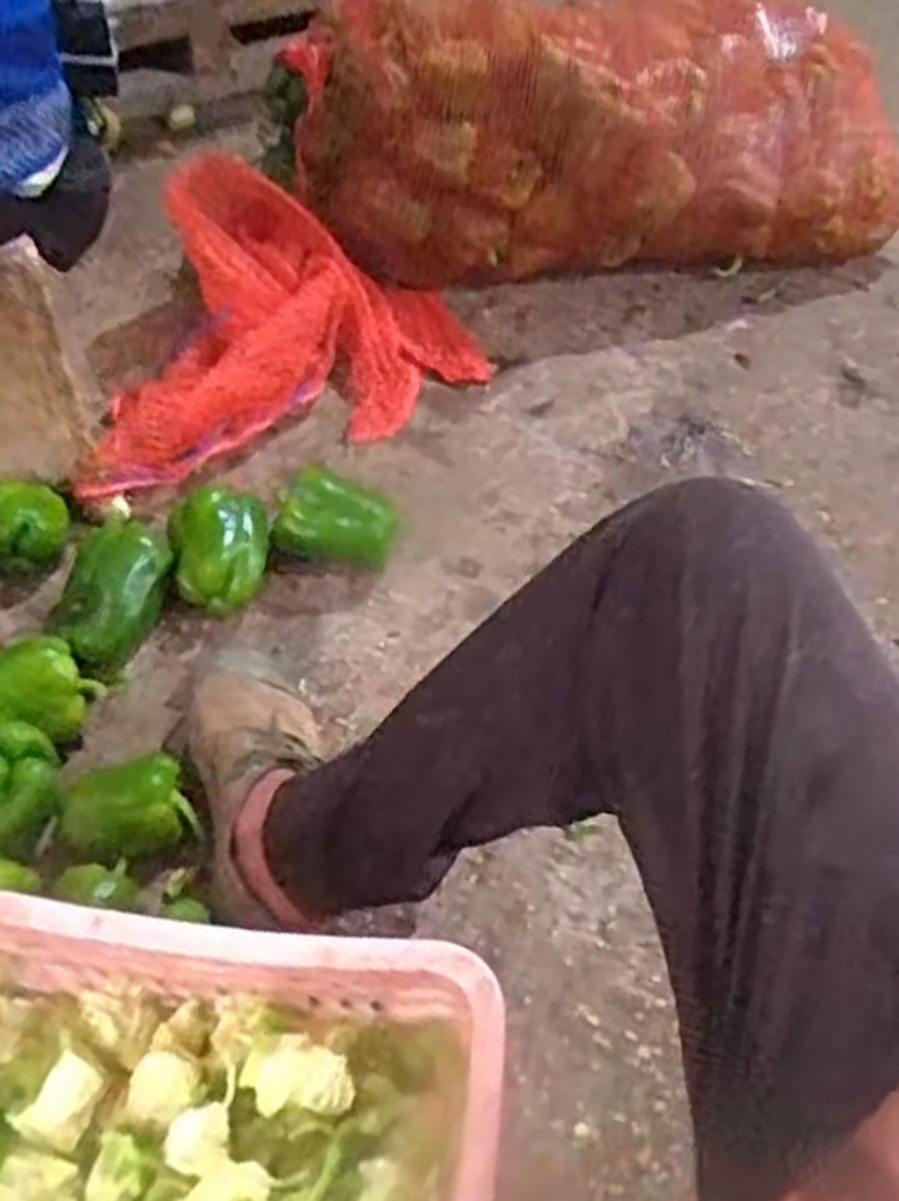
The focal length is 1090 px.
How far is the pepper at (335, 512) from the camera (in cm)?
104.5
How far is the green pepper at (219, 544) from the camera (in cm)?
101.8
